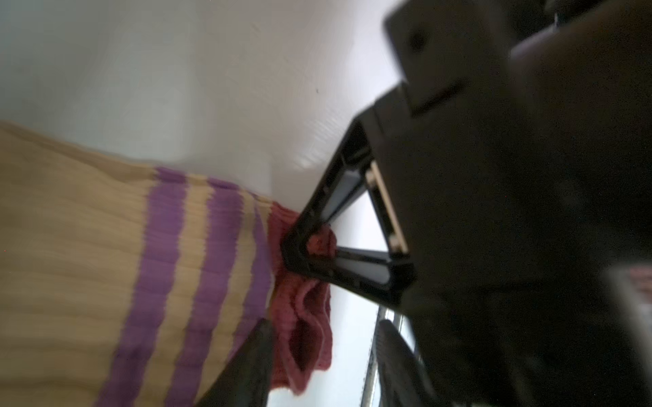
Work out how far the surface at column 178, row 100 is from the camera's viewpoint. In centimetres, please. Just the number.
10.3
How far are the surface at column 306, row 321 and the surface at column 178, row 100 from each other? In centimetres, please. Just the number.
11.6
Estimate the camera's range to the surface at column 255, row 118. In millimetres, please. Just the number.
122
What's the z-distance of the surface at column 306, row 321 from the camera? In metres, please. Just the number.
0.117
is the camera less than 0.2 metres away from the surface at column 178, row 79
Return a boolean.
true
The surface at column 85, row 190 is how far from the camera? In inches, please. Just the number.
3.4
